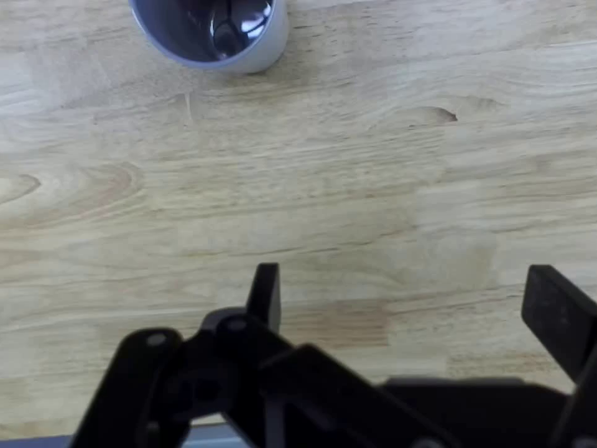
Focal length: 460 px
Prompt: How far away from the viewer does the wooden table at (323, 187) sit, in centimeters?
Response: 40.0

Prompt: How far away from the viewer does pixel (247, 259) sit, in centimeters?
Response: 42.3

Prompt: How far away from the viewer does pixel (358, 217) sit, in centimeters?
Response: 40.4

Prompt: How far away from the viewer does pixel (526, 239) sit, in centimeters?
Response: 39.6

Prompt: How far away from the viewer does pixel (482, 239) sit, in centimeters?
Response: 39.9

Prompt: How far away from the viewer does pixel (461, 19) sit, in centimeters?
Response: 35.8

